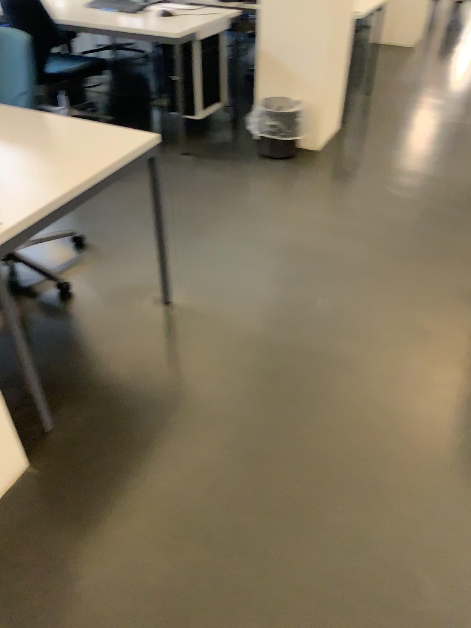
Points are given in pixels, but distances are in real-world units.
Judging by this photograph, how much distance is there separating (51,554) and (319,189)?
7.96ft

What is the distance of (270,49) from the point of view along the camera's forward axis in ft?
10.9

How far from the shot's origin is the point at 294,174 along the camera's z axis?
330 cm

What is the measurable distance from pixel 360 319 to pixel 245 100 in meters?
2.53

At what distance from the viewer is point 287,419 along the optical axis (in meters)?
1.78

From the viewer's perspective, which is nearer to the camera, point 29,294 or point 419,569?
point 419,569

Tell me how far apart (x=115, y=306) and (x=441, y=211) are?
1.90m

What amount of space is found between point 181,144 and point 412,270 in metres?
1.95

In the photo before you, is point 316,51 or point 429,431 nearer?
point 429,431

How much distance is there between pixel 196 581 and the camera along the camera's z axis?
1.36 metres

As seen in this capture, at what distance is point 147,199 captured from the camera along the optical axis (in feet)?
10.0

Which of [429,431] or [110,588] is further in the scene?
[429,431]

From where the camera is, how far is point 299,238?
2.71m

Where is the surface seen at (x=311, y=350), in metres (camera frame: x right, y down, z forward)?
(0.30, 0.17, 2.05)

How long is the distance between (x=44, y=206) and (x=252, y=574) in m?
1.14

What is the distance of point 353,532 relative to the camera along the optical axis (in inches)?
58.0

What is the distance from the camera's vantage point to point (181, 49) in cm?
336

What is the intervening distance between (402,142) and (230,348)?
8.03 feet

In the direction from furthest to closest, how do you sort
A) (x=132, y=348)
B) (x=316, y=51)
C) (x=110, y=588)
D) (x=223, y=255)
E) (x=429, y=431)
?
(x=316, y=51) → (x=223, y=255) → (x=132, y=348) → (x=429, y=431) → (x=110, y=588)

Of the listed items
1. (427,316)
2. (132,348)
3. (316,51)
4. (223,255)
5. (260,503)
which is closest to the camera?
(260,503)

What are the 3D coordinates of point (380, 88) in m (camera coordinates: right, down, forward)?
(1.31, -1.96, 4.69)

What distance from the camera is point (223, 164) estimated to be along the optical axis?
134 inches

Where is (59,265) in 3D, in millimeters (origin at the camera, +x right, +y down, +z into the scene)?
(-828, -200, 2471)
